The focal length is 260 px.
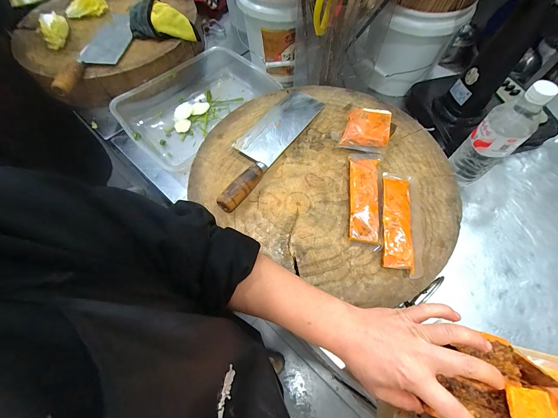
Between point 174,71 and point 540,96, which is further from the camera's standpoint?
point 174,71

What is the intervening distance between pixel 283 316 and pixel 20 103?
29.97 inches

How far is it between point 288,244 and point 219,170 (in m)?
0.184

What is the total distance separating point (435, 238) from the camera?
1.301ft

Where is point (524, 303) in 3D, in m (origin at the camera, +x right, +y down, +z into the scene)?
(0.425, 0.163, 0.448)

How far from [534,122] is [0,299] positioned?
628 millimetres

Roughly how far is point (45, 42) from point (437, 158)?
0.911 meters

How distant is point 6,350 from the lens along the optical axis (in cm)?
12.3

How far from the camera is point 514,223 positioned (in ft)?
1.659

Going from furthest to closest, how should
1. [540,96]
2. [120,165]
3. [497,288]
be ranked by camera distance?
[120,165] → [497,288] → [540,96]

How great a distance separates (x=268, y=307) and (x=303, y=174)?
0.257m

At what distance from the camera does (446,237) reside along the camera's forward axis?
0.397 meters

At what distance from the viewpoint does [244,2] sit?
560mm

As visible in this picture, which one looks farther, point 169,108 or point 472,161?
point 169,108

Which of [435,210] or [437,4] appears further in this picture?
[437,4]

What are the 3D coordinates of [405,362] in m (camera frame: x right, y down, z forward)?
(0.117, 0.142, 0.239)

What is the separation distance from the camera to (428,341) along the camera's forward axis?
24.7 centimetres

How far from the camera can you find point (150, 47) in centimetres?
62.9

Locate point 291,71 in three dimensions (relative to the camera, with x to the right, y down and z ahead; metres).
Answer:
(0.033, -0.357, 0.670)

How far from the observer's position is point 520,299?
0.451 m

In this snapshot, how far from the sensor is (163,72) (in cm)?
64.1

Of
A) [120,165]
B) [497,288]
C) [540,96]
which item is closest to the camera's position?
[540,96]

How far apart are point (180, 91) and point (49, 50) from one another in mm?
303
